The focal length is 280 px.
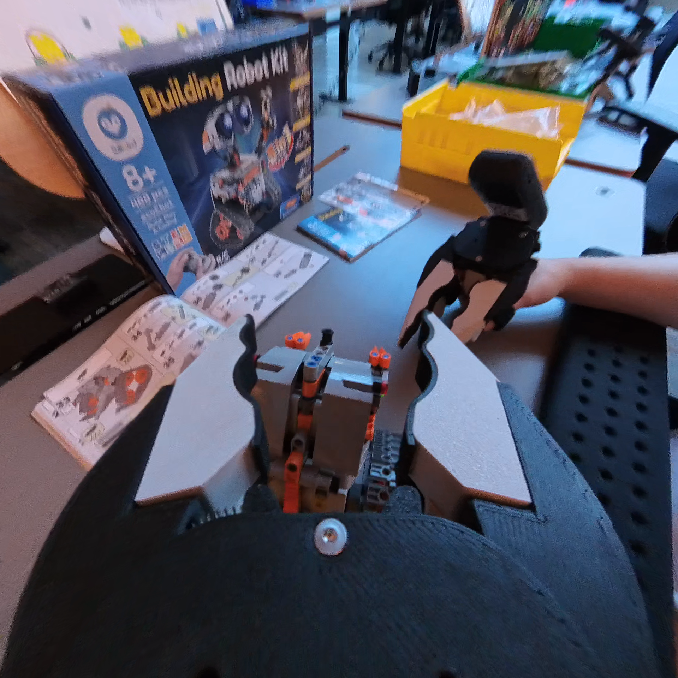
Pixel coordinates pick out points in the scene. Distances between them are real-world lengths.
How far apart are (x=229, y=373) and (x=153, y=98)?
0.991 feet

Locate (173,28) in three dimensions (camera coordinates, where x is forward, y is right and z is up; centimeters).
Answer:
(34.0, -19.8, 37.1)

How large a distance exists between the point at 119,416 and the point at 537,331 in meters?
0.48

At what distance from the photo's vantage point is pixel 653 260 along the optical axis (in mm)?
304

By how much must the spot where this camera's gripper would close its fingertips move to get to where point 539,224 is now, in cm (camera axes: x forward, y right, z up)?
(12.3, 19.4, 9.7)

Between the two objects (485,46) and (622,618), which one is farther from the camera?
(485,46)

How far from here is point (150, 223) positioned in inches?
11.85

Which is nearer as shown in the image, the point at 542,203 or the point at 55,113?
the point at 55,113

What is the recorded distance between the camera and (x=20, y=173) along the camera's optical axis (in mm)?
266

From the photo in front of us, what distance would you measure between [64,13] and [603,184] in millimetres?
831

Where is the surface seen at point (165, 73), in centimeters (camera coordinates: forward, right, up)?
(25.0, -15.3, 23.3)

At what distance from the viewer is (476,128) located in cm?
48.6

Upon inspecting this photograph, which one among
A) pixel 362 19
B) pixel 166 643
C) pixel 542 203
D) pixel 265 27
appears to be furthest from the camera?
pixel 362 19

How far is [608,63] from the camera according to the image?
74.7 centimetres

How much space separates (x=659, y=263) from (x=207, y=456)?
45.2 centimetres

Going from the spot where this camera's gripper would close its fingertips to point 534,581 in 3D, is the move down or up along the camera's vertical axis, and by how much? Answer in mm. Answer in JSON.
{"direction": "down", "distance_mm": 53}

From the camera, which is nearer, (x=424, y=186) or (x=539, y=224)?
(x=539, y=224)

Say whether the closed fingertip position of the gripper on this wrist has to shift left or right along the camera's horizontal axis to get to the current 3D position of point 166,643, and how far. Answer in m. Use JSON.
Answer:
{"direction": "left", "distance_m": 0.023}

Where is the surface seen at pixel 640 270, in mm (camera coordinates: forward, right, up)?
(304, 322, 73)

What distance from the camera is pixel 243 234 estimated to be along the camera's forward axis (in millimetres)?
426

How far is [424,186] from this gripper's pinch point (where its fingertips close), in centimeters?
52.3

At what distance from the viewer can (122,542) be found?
2.09 inches

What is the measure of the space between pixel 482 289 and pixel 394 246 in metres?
0.21

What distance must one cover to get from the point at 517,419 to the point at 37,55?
1.535 feet

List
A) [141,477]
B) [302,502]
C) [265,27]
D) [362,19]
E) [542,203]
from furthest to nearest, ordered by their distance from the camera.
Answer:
[362,19] > [265,27] > [542,203] > [302,502] > [141,477]

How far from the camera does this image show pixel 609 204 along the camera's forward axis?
51.5 cm

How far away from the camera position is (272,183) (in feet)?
1.39
